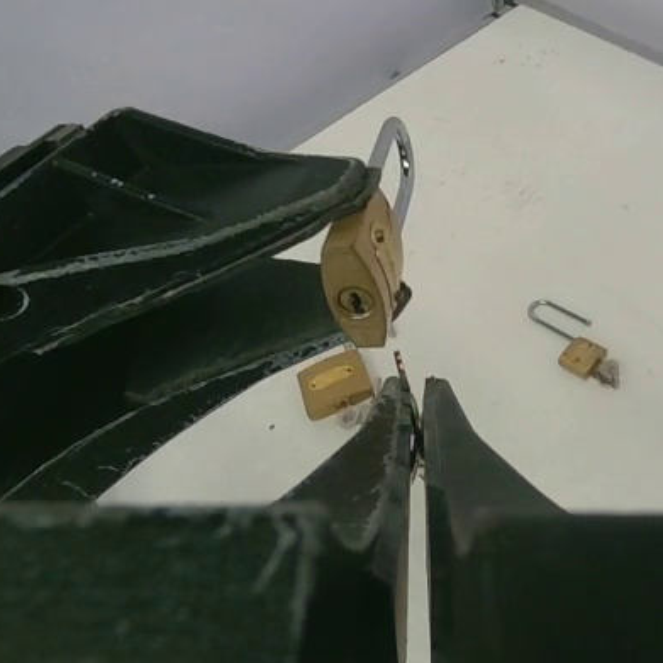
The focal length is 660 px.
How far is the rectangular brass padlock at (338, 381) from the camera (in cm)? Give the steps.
Actual size ≈ 5.7 cm
Edges: (303, 398), (366, 369)
Size in pixels = √((366 − 303)² + (398 − 369)²) = 69 px
Distance = focal length × actual size / size in pixels = 660 × 5.7 / 69 = 54.5 cm
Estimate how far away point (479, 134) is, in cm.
71.3
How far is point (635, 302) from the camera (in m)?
0.543
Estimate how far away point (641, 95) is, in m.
0.689
